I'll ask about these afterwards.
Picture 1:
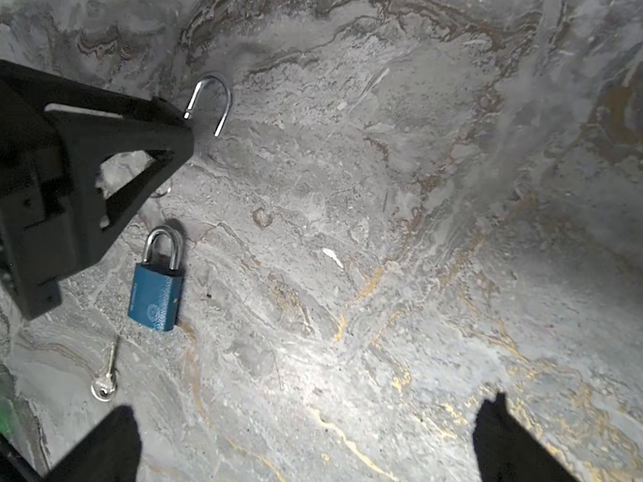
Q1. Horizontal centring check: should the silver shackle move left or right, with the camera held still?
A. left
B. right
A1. B

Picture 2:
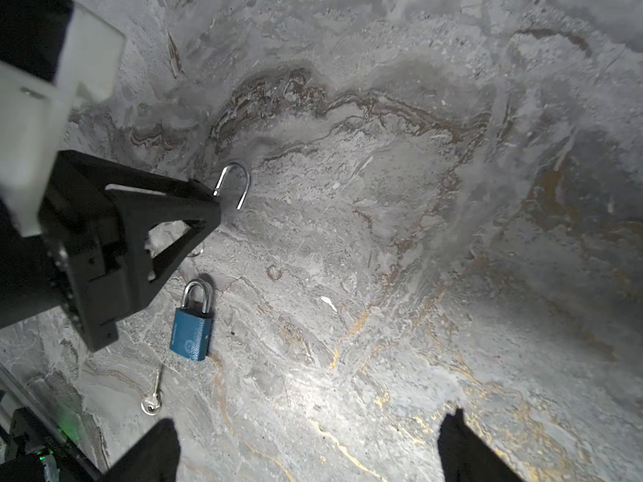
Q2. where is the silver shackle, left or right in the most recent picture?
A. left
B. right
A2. A

